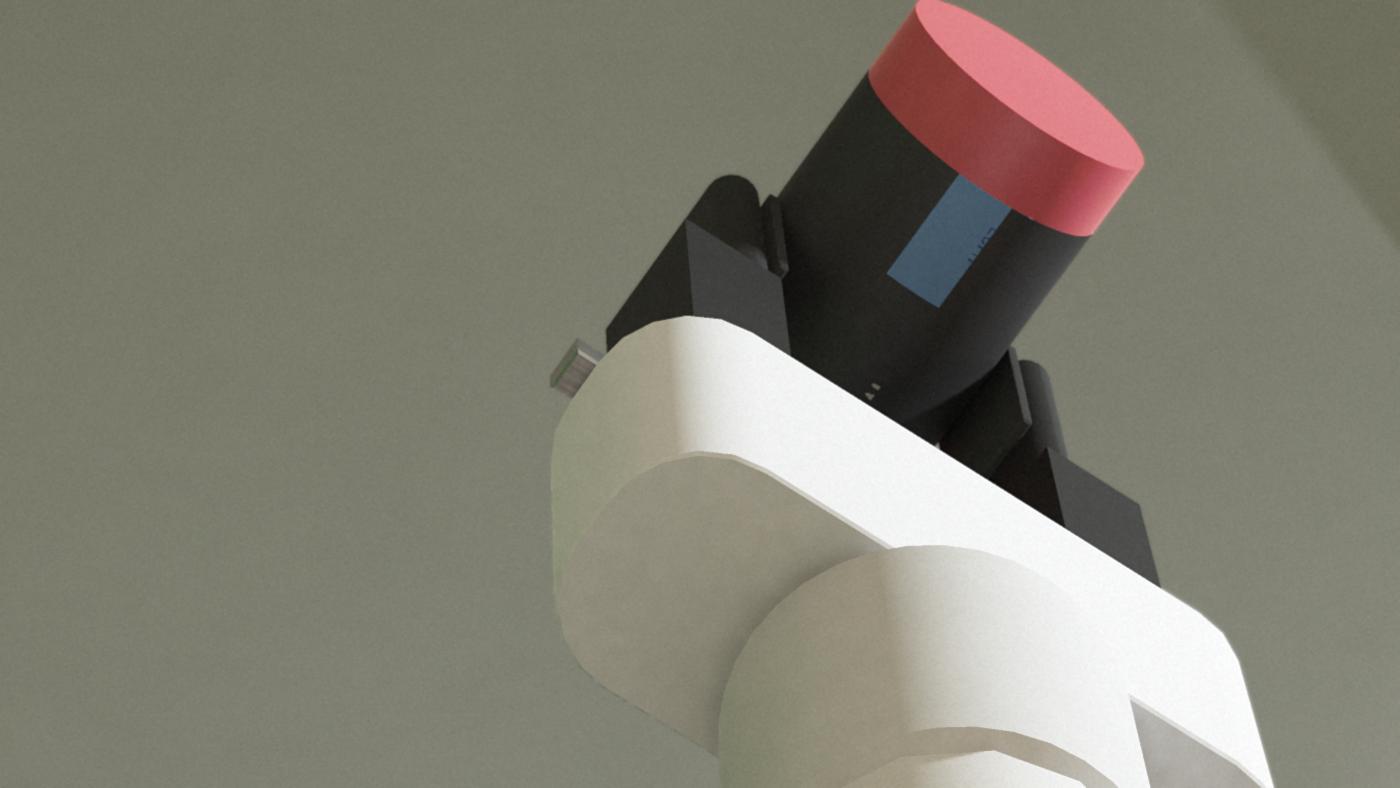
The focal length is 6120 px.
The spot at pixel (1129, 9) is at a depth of 3.00 m.
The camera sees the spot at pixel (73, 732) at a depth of 2.57 m.
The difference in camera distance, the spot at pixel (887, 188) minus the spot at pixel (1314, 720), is -1.47 m.
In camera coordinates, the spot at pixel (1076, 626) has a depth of 0.93 m.
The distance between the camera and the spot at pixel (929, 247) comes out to 1.09 m.
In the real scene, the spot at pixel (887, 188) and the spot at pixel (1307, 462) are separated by 1.63 m, point to point.
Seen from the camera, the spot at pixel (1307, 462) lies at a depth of 2.70 m.
